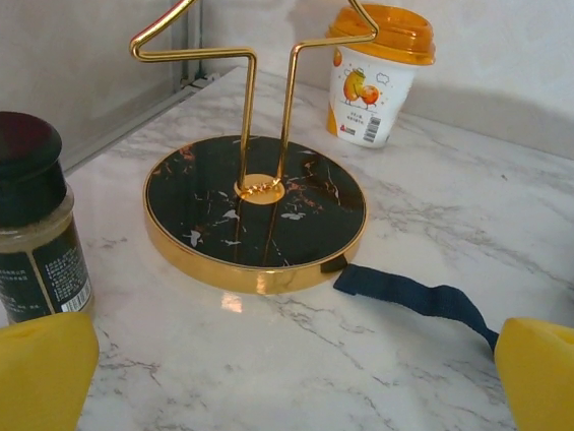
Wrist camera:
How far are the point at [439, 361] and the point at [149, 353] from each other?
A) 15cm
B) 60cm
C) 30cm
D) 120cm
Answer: A) 15cm
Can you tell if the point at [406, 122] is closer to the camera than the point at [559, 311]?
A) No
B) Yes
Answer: A) No
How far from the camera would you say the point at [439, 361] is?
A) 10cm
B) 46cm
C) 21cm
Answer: C) 21cm
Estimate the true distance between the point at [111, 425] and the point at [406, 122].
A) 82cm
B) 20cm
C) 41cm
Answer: C) 41cm
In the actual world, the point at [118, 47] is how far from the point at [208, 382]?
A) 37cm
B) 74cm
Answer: A) 37cm
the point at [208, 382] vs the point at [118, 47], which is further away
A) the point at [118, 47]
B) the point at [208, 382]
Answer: A) the point at [118, 47]
